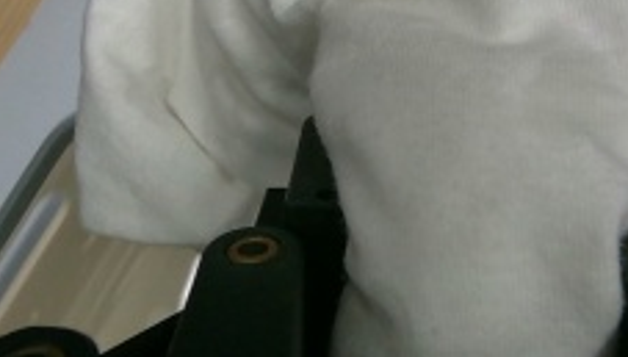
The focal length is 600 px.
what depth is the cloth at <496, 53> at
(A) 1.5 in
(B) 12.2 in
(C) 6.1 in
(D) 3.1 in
(D) 3.1 in
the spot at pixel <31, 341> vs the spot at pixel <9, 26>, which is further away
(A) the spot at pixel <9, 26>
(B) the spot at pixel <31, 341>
(A) the spot at pixel <9, 26>
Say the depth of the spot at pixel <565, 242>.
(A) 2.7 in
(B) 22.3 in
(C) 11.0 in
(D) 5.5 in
(A) 2.7 in
